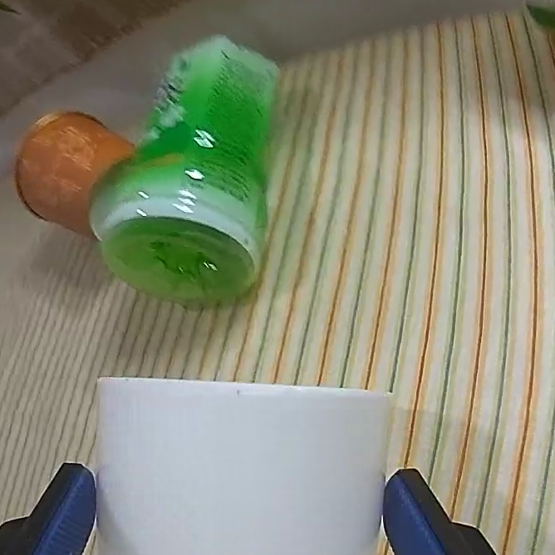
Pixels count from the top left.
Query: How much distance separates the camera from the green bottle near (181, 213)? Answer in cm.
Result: Close to 17.4 cm.
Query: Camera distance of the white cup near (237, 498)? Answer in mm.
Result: Depth: 91 mm.
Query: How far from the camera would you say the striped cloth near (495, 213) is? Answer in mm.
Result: Maybe 165 mm.
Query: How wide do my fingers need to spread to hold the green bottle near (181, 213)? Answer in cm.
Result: Something like 6.0 cm.
